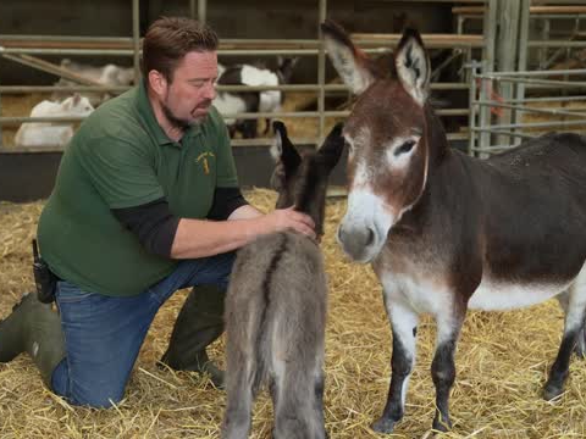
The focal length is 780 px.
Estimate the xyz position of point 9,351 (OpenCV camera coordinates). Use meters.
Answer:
(-1.53, 0.71, 4.18)

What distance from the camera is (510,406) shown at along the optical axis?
3.76 meters

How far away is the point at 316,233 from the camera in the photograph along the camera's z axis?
3.32m

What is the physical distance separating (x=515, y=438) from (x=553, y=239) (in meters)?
0.89

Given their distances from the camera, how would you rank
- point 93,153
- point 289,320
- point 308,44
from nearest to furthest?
point 289,320
point 93,153
point 308,44

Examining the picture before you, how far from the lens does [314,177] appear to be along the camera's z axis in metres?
3.35

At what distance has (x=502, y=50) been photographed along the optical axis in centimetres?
847

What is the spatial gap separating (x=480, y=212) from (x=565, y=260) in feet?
1.93

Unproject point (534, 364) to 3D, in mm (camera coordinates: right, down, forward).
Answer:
(1310, 787, 4291)

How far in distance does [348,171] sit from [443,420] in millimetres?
1246

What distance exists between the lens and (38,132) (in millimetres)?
8457

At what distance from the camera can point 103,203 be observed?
140 inches

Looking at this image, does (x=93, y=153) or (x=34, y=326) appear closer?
(x=93, y=153)

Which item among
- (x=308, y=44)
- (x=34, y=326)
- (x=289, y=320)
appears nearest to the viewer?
(x=289, y=320)

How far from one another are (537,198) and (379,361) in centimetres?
135

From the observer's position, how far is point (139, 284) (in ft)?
12.0

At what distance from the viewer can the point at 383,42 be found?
8.31 metres

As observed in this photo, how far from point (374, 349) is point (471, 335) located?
0.60 m

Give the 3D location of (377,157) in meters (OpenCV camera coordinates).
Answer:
(0.30, -0.22, 2.82)

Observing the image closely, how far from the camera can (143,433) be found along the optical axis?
11.6 ft

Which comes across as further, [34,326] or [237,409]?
[34,326]

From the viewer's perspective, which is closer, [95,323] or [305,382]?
[305,382]

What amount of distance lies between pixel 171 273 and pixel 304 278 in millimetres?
1078
